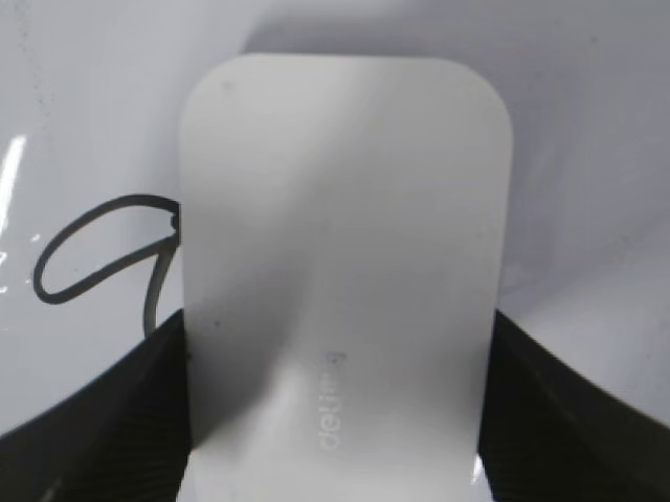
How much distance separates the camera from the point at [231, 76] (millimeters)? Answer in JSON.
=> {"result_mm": 89}
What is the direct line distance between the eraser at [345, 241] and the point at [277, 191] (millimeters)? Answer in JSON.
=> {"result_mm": 15}
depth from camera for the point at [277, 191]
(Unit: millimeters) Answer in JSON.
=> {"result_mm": 93}
